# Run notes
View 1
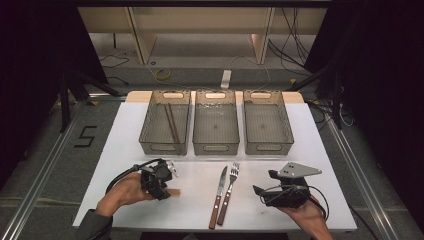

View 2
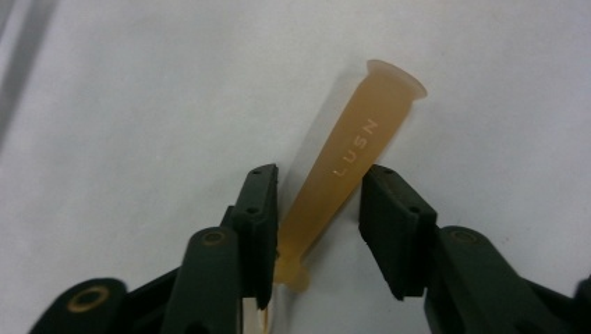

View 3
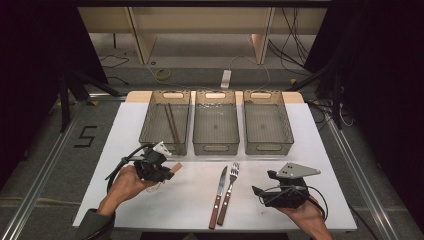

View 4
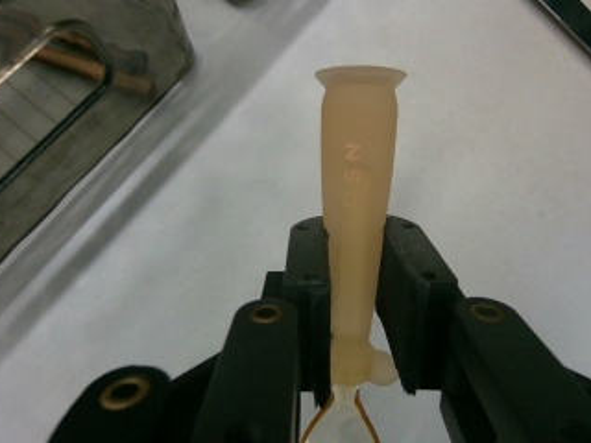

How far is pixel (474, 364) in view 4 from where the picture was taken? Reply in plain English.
Estimated at 59 mm.

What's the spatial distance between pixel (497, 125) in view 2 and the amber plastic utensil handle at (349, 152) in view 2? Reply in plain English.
Somewhere around 56 mm.

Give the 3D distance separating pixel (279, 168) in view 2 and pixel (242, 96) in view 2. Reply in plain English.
They're about 29 mm apart.

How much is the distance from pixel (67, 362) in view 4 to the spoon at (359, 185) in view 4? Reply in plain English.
Close to 132 mm.

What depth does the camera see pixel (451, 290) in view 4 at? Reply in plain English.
Close to 70 mm.

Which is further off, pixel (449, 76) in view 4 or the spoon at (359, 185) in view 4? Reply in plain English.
It would be pixel (449, 76) in view 4.

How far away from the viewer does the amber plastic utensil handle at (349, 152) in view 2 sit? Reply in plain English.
102 mm or so.

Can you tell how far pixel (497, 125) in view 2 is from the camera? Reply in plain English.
Its depth is about 108 mm.

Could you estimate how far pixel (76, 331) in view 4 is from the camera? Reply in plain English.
153 mm.

